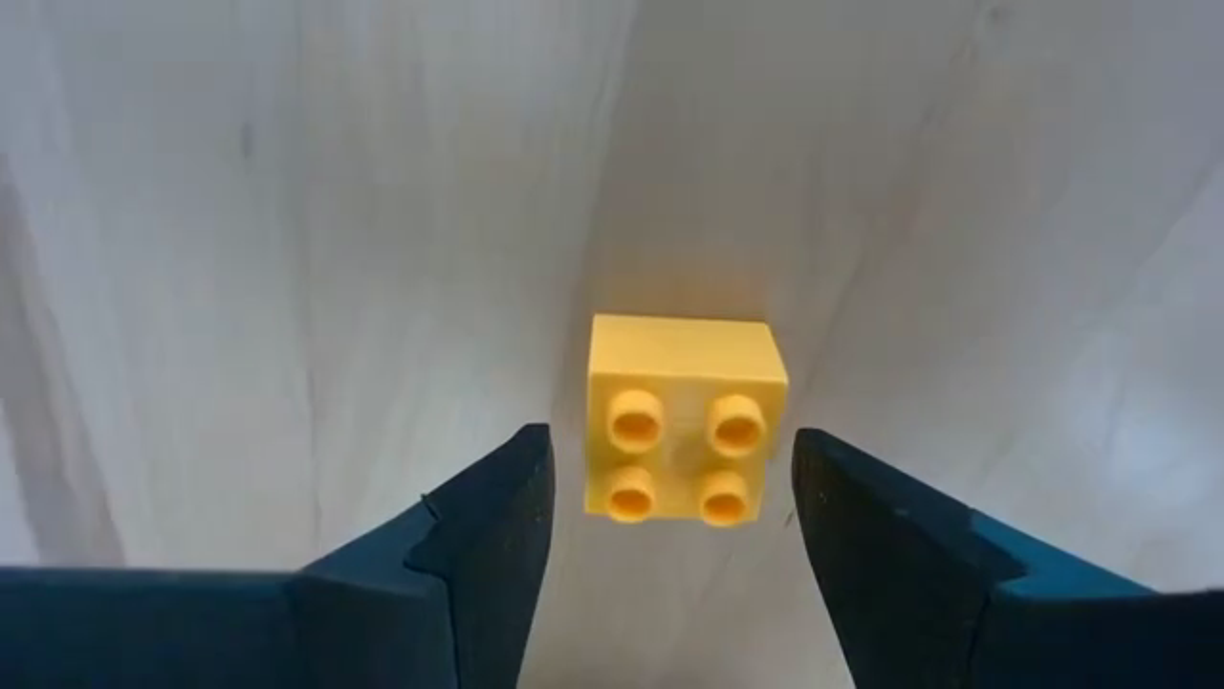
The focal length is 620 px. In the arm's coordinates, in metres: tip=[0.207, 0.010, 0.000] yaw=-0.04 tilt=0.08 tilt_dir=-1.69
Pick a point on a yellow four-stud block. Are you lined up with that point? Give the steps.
Yellow four-stud block: pixel (683, 444)
Spot straight below the gripper: (674, 459)
Gap right in the picture ≈ 0.001 m
Gap up in the picture ≈ 0.006 m
Picture right, in the arm's axes = (cos(yaw), sin(yaw)) = (cos(-0.04), sin(-0.04)) = (0.999, -0.040)
Picture up, in the arm's axes = (-sin(yaw), cos(yaw)) = (0.040, 0.999)
Move = gap right × picture right + gap up × picture up = 0.001 × (0.999, -0.040) + 0.006 × (0.040, 0.999) = (0.001, 0.006) m
Goal = tip + move = (0.207, 0.010) + (0.001, 0.006) = (0.208, 0.016) m
Distance to move = √(0.001² + 0.006²) = 0.006 m
Lined up (within 0.02 m)? 0.006 < 0.02, so yes
